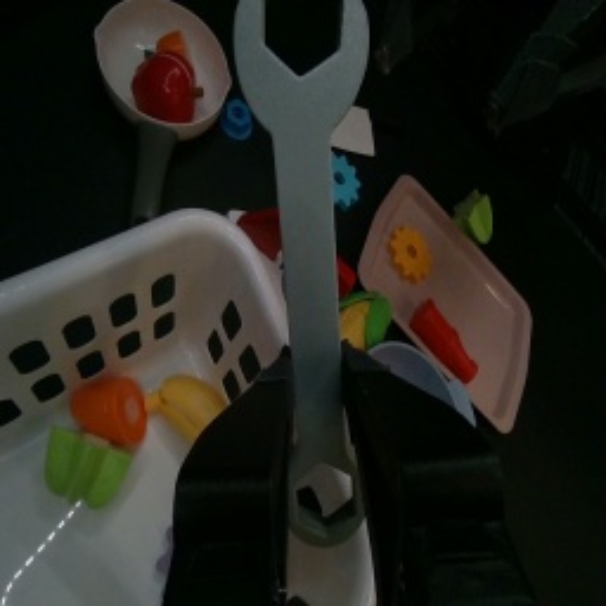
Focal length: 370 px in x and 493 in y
How far away from the viewer does point (190, 408) sit? No need to be exact. Write numbers in words.
=> two hundred fifty-two millimetres
